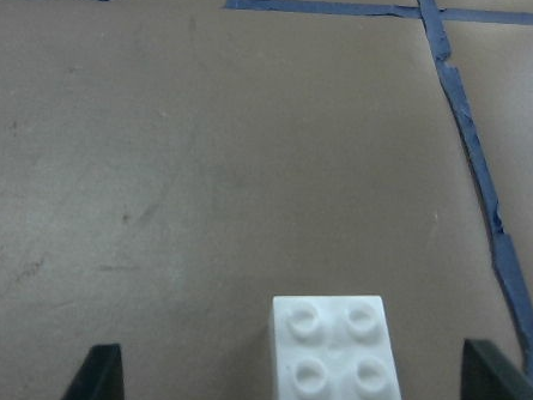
From the fingertips, the distance to the block located at (334, 376) comes to 20 millimeters.
